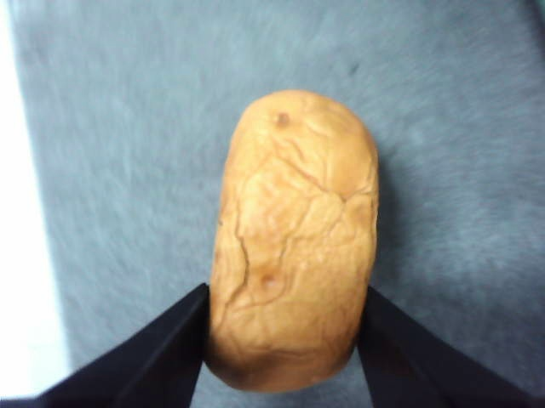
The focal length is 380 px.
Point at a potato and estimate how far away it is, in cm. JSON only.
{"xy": [294, 254], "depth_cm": 9.5}
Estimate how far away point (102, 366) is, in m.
0.076
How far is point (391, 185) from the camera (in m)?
0.153
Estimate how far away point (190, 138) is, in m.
0.160
